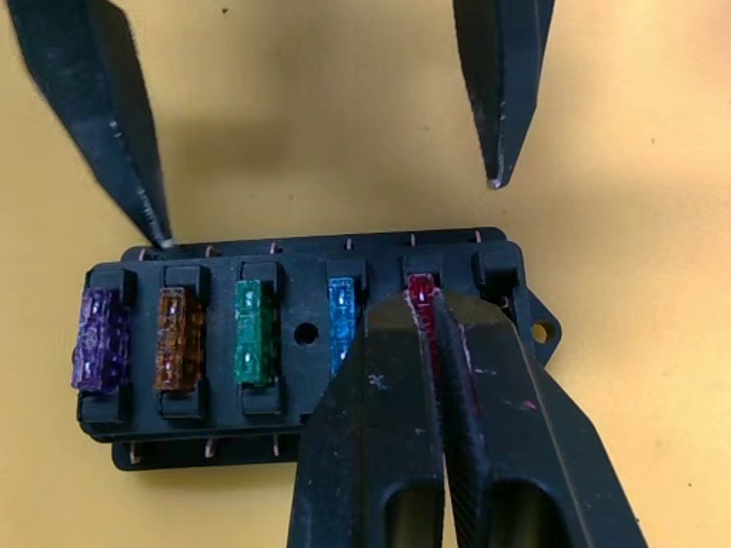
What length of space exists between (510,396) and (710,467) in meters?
0.10

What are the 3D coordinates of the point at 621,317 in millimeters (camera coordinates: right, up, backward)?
(66, -11, -142)

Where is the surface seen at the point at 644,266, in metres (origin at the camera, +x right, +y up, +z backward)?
(0.073, 0.002, -0.145)

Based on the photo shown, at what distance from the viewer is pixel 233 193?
153mm

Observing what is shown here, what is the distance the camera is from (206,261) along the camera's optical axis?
0.408 ft

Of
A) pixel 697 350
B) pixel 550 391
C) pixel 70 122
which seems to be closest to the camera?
pixel 550 391

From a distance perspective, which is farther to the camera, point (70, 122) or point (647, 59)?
point (647, 59)

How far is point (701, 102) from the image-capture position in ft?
0.51

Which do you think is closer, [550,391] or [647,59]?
[550,391]

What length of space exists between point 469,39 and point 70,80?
78 millimetres

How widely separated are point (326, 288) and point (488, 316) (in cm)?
4.9

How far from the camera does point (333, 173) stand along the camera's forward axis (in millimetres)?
155

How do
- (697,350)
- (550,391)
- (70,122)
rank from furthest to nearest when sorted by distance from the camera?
(697,350)
(70,122)
(550,391)

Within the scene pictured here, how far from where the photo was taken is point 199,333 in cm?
12.0

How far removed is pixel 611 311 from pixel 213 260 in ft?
0.33

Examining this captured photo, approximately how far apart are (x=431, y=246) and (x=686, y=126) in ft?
0.29

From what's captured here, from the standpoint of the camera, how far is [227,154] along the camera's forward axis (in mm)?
156

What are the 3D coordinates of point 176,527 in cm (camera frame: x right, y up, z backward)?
(-4.6, -6.2, -13.7)

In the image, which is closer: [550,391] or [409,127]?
[550,391]

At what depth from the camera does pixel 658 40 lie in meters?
0.16

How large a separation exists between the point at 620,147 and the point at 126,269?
0.13 meters

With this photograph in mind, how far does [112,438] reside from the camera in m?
0.12

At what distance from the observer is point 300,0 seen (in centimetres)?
16.6
